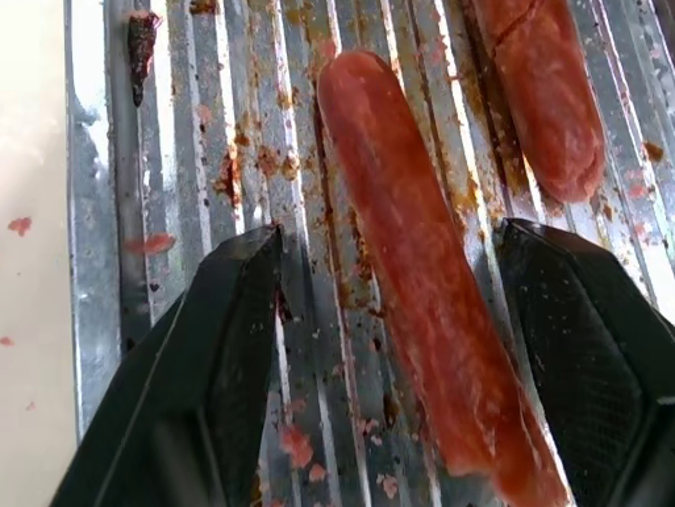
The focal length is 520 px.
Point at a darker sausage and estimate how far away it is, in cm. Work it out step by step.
Pixel: (520, 25)
Opposite edges: (487, 48), (572, 21)
Apparent span = √((572 - 487)² + (48 - 21)²) = 89 px
Actual span ≈ 1.9 cm
Depth = focal length · actual span / apparent span = 520 · 1.9 / 89 = 11.1 cm
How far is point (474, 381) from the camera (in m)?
0.09
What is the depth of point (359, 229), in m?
0.11
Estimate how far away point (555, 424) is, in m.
0.09
